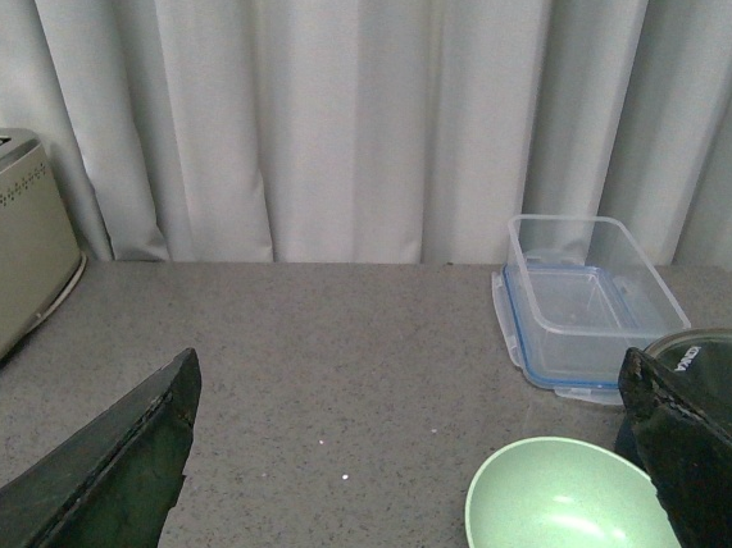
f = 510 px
Figure out the three-component gripper-frame offset to the green bowl at (565, 501). [mm] Roughly is fine. Answer in a sentence. Answer: Move the gripper 137 millimeters right, 261 millimeters down and 142 millimeters forward.
how much further forward from the jaw tips to the dark round lid at (714, 350)
[mm] Roughly is fine. Answer in a sentence. Answer: The dark round lid at (714, 350) is 210 millimeters ahead.
Please say whether the dark round lid at (714, 350) lies to the right of the robot's hand. Answer: Yes
